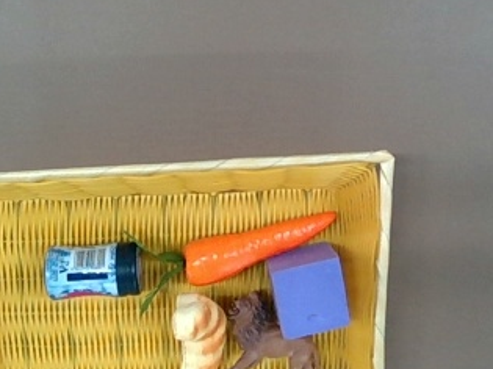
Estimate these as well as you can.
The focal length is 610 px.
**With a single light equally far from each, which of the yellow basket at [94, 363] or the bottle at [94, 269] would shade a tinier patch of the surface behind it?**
The bottle.

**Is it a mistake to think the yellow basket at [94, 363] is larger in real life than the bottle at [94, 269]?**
No.

